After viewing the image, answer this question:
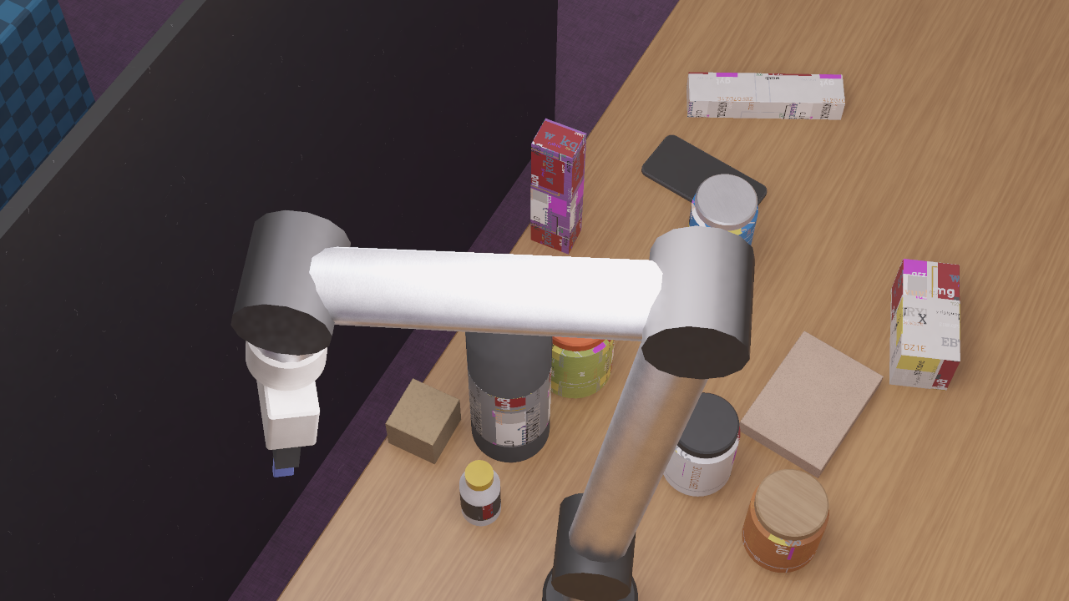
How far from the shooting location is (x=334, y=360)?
255.7cm

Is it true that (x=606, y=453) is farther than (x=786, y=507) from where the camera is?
No

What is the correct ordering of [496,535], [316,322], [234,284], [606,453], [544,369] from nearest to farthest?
[316,322] < [606,453] < [544,369] < [496,535] < [234,284]

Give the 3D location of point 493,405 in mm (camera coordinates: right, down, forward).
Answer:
(-43, 109, 1696)

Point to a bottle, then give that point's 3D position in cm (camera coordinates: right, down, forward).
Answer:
[480,493], at (-5.6, 20.2, 171.1)

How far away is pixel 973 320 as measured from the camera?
1905mm

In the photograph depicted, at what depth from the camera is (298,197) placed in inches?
85.12

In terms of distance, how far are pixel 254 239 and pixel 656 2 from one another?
6.959 ft

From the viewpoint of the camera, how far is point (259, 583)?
261.3 centimetres

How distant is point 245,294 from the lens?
1200 mm

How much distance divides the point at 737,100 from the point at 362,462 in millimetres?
1022

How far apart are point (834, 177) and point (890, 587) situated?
529 millimetres

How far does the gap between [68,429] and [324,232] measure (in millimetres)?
768

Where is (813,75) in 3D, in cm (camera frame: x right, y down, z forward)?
(34.8, -28.1, 204.3)

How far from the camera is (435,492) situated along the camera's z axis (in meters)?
1.79

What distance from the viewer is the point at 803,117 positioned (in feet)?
6.72

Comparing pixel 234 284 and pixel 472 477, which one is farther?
pixel 234 284

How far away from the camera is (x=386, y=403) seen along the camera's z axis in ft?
9.11
